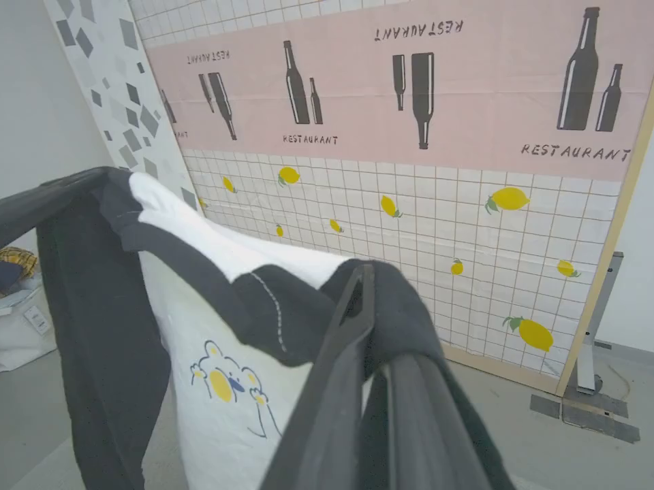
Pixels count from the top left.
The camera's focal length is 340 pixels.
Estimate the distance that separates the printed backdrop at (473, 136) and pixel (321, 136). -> 375 mm
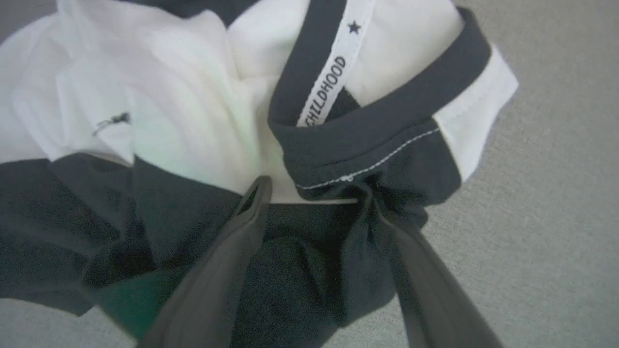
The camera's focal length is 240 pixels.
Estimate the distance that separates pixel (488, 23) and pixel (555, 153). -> 106 mm
